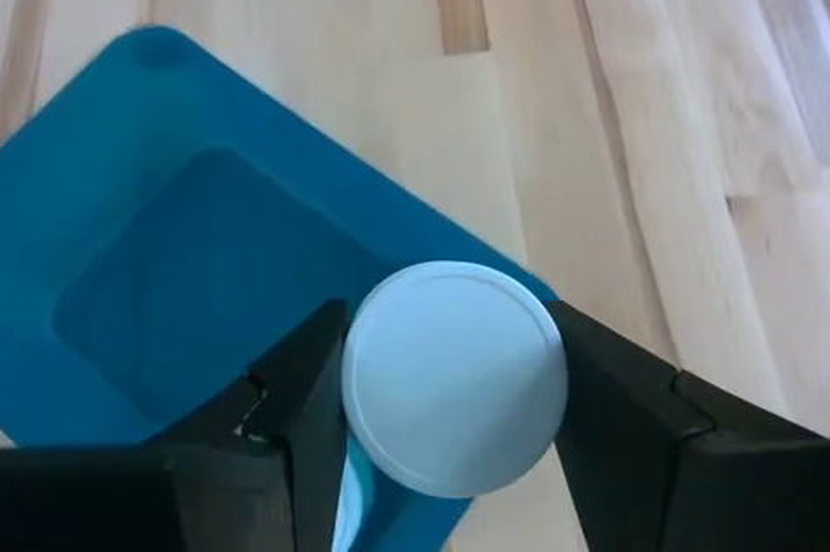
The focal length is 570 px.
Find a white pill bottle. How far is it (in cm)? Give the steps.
Pixel: (455, 381)
Edges: (454, 262), (454, 498)
Apparent size = 498 - 262 = 236 px
Actual size ≈ 3.5 cm
Distance from the camera = focal length * actual size / apparent size = 570 * 3.5 / 236 = 8.5 cm
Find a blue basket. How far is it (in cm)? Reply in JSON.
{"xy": [109, 273], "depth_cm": 24.0}
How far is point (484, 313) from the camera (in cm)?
8.8
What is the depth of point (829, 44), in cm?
26.4
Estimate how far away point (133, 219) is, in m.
0.247
